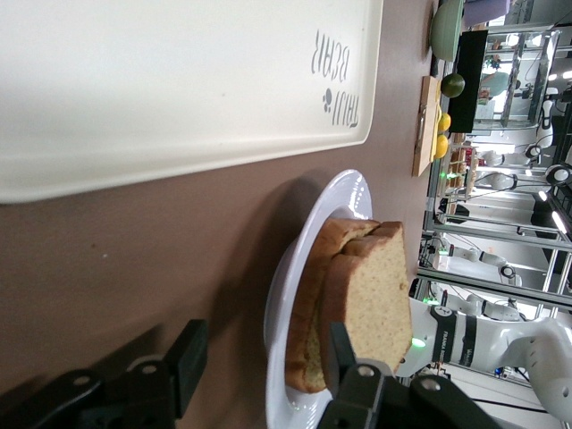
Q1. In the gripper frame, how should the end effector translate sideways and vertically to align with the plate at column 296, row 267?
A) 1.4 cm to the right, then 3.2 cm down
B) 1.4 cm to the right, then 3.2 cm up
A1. B

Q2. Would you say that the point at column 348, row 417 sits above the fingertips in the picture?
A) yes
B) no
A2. B

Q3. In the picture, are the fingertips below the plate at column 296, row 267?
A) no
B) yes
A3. B

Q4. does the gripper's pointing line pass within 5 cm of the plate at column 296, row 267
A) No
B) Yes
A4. B

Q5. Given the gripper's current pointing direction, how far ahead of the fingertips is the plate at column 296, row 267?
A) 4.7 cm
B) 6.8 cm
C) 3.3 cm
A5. C

